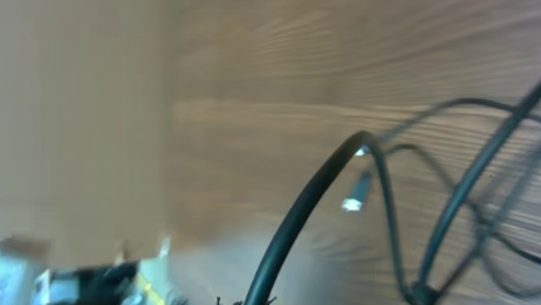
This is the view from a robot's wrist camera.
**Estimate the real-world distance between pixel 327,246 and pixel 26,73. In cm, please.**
I'd say 63.6 cm.

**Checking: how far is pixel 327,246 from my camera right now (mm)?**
Looks like 522 mm.

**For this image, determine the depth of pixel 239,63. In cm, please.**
Looks like 69.1 cm.

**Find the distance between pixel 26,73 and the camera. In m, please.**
Estimated at 0.746 m.

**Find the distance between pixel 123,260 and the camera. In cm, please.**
That's 87.5 cm.

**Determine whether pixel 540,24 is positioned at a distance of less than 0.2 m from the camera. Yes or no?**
no

